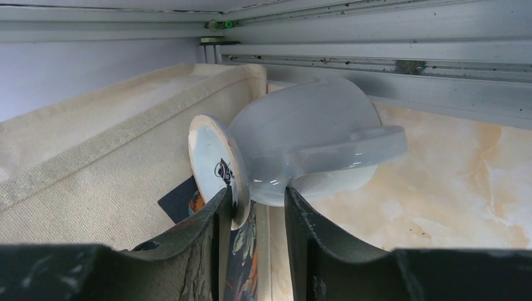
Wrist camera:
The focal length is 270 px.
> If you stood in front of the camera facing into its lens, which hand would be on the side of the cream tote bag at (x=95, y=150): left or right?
Right.
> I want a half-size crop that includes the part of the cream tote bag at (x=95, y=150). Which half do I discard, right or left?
Right.
